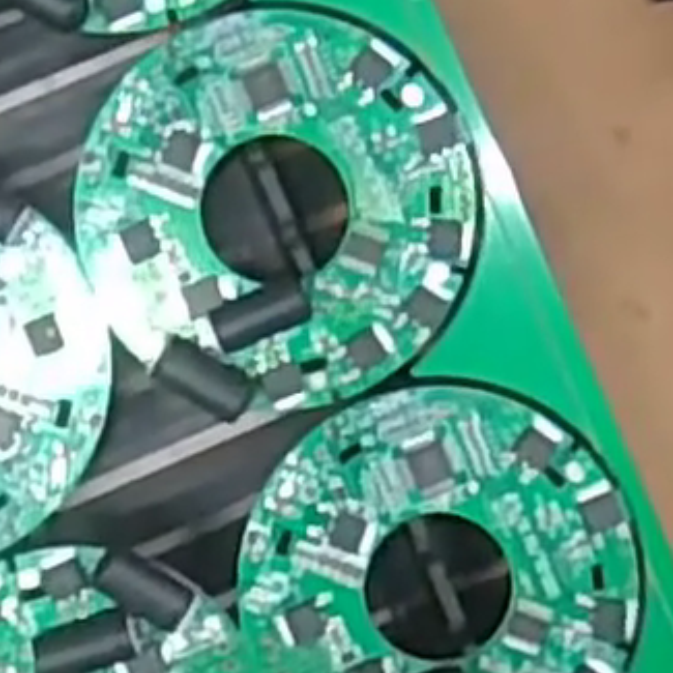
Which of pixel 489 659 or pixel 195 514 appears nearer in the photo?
pixel 489 659

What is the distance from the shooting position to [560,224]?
29.7cm

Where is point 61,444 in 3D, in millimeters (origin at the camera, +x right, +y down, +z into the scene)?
(-48, 19, 254)

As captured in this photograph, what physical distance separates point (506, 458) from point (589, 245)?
5.8 centimetres

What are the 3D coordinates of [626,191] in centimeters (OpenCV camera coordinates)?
(5.8, -2.9, 29.5)

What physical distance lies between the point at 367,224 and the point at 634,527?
7.1 centimetres

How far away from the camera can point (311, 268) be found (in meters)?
0.26

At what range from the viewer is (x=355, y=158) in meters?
0.26

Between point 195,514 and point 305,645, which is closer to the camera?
point 305,645

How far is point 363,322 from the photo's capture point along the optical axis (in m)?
0.26

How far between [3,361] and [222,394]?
0.04 m

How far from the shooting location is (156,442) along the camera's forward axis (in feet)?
0.96

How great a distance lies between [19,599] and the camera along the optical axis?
254 mm

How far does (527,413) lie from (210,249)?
6.2 centimetres

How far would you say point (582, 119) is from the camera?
0.962 feet

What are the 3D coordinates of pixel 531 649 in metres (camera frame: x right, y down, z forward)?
(0.034, 0.054, 0.263)

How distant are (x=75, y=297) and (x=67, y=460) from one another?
2.8 centimetres

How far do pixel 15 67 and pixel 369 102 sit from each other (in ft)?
0.25

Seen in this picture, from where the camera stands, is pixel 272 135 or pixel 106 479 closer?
pixel 272 135

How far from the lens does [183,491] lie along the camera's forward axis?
290mm

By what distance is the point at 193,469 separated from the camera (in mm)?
291
